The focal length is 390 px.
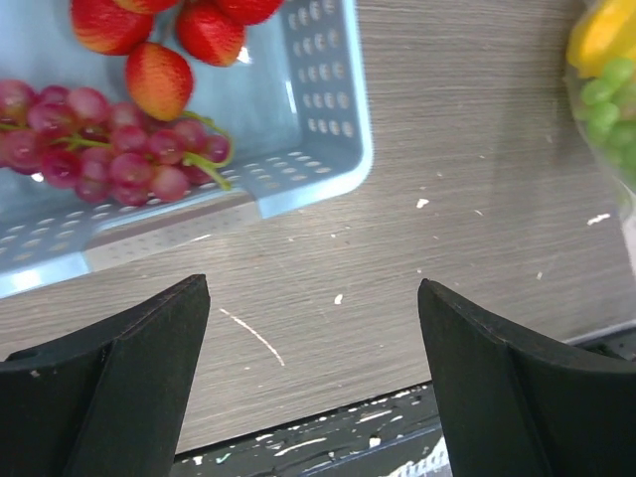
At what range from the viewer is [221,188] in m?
0.209

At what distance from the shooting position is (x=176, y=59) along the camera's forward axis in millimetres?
200

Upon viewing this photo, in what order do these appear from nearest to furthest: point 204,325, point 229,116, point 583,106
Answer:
point 204,325 → point 229,116 → point 583,106

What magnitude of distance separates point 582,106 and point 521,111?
0.045 meters

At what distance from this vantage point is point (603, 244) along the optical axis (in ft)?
1.430

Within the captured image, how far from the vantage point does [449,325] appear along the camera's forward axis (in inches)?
4.49

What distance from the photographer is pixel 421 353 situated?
38.4cm

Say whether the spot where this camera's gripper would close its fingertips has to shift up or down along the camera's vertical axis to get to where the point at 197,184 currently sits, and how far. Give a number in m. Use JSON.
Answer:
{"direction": "up", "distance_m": 0.048}

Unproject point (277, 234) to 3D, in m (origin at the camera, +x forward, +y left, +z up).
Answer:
(0.287, 0.030, 0.005)

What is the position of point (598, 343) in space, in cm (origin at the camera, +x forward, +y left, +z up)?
(48.5, -35.3, -13.0)

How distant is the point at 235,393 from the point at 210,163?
19.9 cm

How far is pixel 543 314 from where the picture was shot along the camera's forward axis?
0.436m

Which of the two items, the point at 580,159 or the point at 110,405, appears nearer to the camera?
the point at 110,405

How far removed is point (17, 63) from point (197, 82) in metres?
0.090

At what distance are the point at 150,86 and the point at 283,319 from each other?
192 mm

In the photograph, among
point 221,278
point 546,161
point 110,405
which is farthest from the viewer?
point 546,161

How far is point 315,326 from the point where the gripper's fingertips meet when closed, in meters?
0.185

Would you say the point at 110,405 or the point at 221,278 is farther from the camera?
the point at 221,278

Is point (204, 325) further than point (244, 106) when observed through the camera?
No

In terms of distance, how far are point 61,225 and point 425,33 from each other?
0.267 meters

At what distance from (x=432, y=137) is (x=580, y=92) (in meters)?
0.128

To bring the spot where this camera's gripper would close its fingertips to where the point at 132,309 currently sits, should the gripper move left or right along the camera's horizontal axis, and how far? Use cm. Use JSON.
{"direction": "left", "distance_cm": 4.9}

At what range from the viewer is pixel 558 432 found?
0.211 ft

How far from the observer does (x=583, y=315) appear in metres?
0.467

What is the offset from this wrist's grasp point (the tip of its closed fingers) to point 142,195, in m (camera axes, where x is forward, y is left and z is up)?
(0.049, 0.088, 0.040)

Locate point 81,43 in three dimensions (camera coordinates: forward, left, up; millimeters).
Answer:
(188, 116, 96)

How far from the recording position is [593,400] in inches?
2.18
